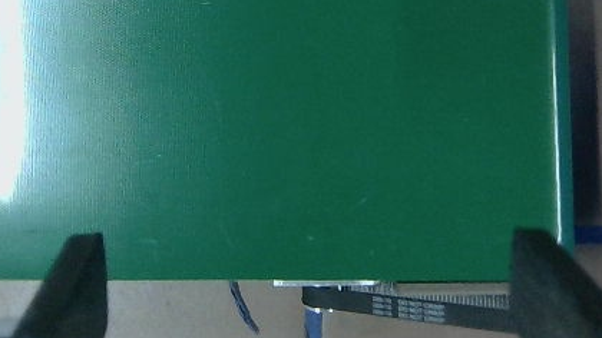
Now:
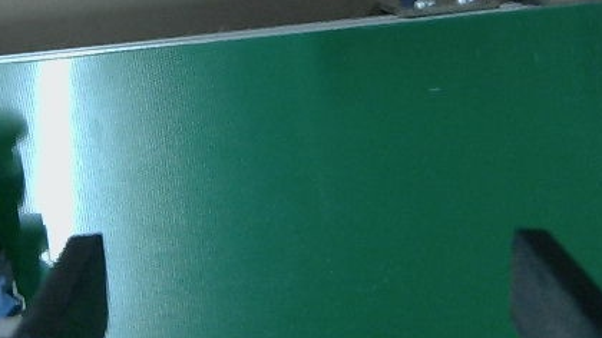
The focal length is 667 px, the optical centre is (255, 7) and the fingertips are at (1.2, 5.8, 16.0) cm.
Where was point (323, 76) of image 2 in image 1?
out of view
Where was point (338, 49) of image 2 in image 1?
out of view
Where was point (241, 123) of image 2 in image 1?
[140, 19]
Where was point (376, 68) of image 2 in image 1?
out of view
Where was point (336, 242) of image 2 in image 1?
[212, 125]
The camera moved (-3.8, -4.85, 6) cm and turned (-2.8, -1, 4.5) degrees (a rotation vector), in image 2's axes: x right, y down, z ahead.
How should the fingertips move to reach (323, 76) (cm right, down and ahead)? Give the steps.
Same point in image 1: out of view, so can't triangulate
Depth by eye ≈ 23.9 cm
Right of the camera = (x − centre x) × depth ÷ focal length = (323 − 255) × 23.9 ÷ 667 = 2.4 cm
Down from the camera = (y − centre y) × depth ÷ focal length = (76 − 7) × 23.9 ÷ 667 = 2.5 cm
From the fingertips = (right, down, depth) − fingertips = (2.4, 2.5, 23.9) − (1.2, 5.8, 16.0) = (1.2, -3.3, 7.9) cm
Would closing now pinch that exact spot? no
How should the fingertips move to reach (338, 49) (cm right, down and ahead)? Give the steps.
Same point in image 1: out of view, so can't triangulate
Depth by eye ≈ 23.7 cm
Right of the camera = (x − centre x) × depth ÷ focal length = (338 − 255) × 23.7 ÷ 667 = 2.9 cm
Down from the camera = (y − centre y) × depth ÷ focal length = (49 − 7) × 23.7 ÷ 667 = 1.5 cm
From the fingertips = (right, down, depth) − fingertips = (2.9, 1.5, 23.7) − (1.2, 5.8, 16.0) = (1.7, -4.3, 7.7) cm
Would closing now pinch that exact spot? no
